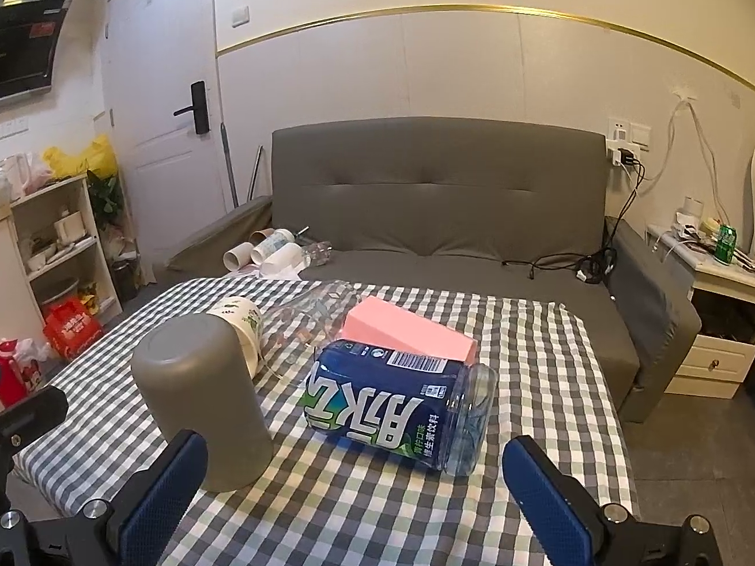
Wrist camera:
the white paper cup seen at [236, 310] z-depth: 30.3cm.
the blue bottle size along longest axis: 10.8cm.
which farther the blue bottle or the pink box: The pink box.
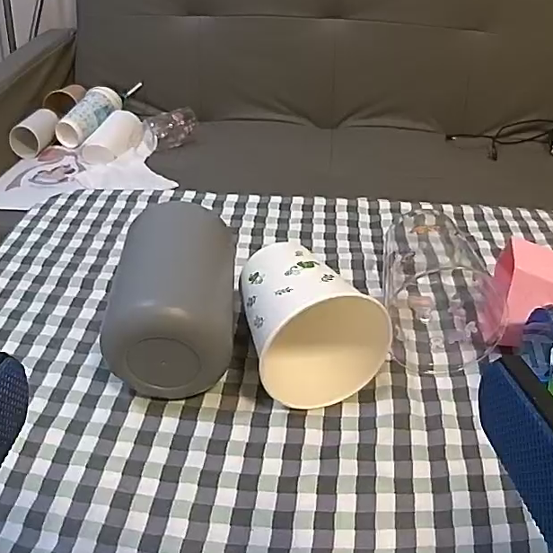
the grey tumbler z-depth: 26.2cm.
